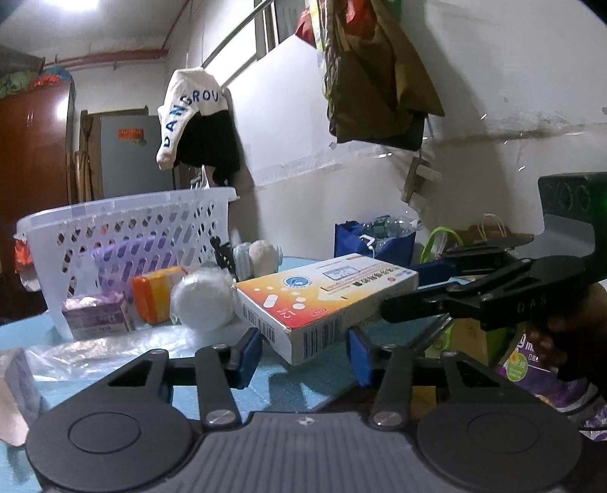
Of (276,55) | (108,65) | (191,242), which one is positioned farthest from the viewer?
(108,65)

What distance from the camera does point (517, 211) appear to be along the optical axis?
53.7cm

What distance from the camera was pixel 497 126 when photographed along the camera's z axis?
515mm

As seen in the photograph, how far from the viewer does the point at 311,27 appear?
24.29 inches

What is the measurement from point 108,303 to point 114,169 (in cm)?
257.8

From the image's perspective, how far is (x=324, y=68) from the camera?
0.533 metres

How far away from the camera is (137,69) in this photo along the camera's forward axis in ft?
6.795

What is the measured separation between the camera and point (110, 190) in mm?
2035

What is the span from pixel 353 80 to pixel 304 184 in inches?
22.53

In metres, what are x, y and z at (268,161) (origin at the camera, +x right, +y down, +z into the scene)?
(-0.169, -0.497, 1.224)

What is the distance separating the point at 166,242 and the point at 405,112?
0.569 meters

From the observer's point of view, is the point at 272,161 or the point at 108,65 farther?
the point at 108,65

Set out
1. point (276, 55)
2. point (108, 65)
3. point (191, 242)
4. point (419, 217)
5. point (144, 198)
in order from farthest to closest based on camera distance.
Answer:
1. point (108, 65)
2. point (276, 55)
3. point (419, 217)
4. point (191, 242)
5. point (144, 198)

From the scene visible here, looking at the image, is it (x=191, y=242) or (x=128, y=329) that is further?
(x=191, y=242)

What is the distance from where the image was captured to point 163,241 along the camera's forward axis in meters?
0.282

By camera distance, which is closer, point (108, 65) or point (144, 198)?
point (144, 198)

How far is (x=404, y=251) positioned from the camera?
74.2cm

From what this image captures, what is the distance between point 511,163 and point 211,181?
1.370m

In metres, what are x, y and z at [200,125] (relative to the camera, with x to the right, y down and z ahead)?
(-0.521, -0.719, 1.206)

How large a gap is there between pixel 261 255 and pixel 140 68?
333.0 cm

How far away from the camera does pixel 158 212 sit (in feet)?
0.884

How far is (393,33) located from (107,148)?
98.69 inches

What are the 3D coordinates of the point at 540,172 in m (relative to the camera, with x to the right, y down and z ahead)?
(0.545, -0.230, 0.464)
